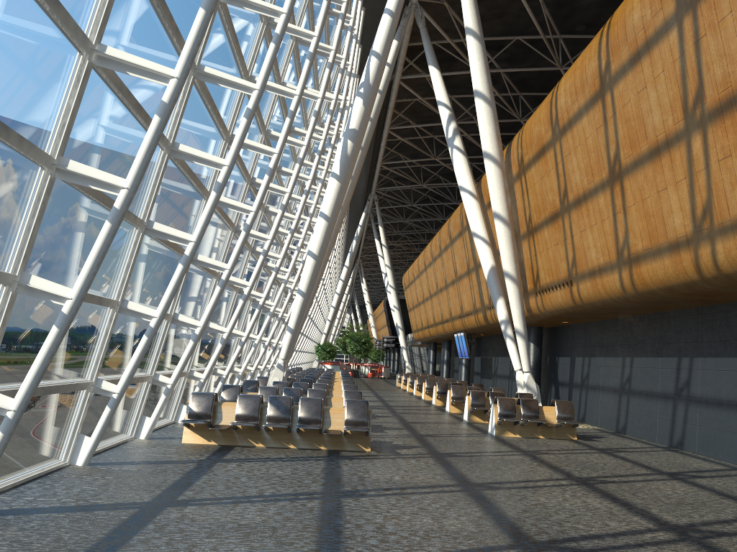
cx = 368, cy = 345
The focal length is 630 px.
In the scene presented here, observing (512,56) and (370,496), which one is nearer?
(370,496)

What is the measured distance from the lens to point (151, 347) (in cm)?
1078

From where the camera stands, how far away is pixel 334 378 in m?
26.3

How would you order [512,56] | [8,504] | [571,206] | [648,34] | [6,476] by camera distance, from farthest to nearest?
[512,56] > [571,206] > [648,34] > [6,476] > [8,504]

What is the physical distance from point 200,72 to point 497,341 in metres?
23.0

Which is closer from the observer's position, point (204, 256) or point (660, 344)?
point (204, 256)

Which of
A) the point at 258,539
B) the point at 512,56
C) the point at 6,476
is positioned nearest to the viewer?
the point at 258,539

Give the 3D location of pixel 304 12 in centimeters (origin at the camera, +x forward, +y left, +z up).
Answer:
(1411, 142, 740)

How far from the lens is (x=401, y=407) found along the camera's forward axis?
70.2 ft

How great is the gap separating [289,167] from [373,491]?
13.5 metres

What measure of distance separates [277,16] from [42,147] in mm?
4392

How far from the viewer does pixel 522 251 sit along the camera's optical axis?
18.4 meters

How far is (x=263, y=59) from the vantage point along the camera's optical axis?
1215 cm

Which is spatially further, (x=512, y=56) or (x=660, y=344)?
(x=512, y=56)

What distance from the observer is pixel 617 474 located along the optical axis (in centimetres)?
998

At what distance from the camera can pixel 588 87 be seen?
12474 mm

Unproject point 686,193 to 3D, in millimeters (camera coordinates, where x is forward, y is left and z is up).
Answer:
(9967, -4991, 2377)

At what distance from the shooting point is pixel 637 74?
10665mm

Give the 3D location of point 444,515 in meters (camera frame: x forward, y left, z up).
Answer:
(6.69, -0.80, -1.81)

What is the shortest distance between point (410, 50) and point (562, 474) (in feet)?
88.7

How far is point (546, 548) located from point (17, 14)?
241 inches

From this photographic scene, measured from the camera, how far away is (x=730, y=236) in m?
9.12

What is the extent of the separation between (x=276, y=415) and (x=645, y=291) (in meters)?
7.30
